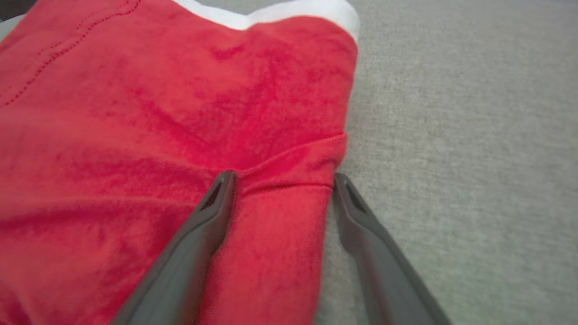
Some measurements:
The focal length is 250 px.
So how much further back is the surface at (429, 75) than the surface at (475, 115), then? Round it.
2 centimeters
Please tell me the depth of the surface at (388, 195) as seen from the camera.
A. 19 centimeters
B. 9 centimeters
B. 9 centimeters
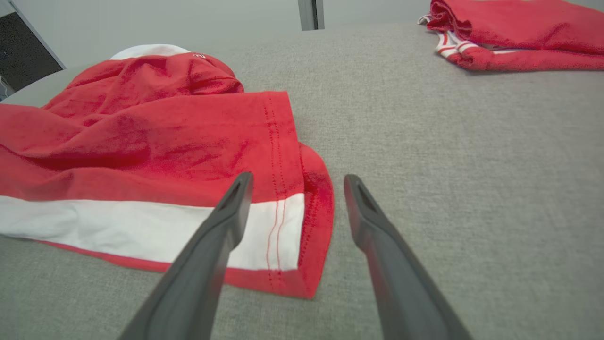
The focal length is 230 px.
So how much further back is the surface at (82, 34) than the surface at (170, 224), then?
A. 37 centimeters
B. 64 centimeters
B. 64 centimeters
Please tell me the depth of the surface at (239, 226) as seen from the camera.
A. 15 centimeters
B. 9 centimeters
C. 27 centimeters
B. 9 centimeters
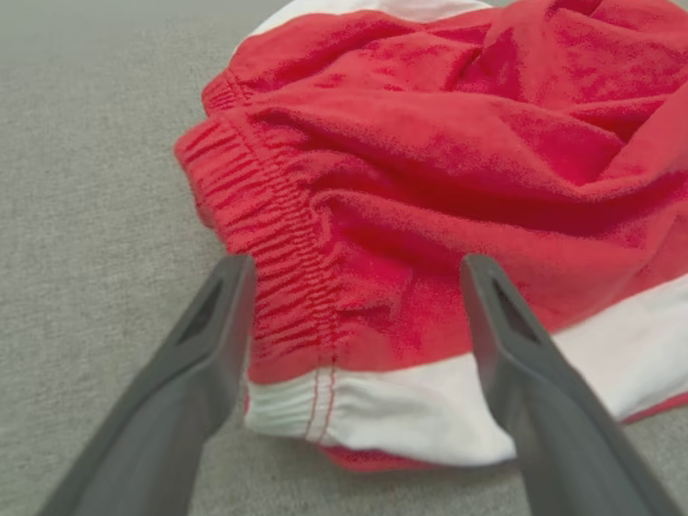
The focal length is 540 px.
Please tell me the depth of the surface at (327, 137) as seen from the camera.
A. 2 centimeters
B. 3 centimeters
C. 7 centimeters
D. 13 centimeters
D. 13 centimeters
